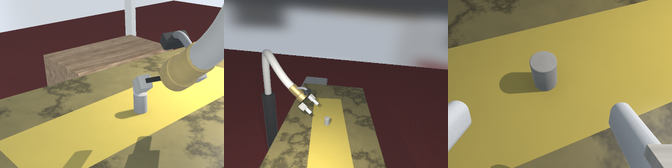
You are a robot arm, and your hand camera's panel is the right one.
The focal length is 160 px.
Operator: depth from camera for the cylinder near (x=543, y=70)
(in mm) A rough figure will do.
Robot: around 176 mm
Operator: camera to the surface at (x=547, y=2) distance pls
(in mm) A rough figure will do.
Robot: around 322 mm
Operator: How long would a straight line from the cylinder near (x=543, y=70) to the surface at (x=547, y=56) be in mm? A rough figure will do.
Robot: around 20 mm
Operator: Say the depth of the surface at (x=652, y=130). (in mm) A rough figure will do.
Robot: around 189 mm
